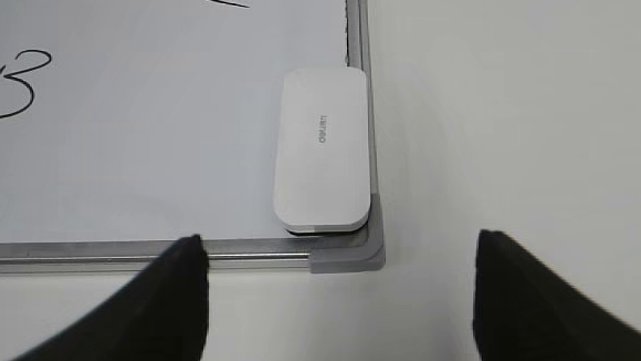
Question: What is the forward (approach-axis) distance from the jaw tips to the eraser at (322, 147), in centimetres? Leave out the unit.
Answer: 22.5

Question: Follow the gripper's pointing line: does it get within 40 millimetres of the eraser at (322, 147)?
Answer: no

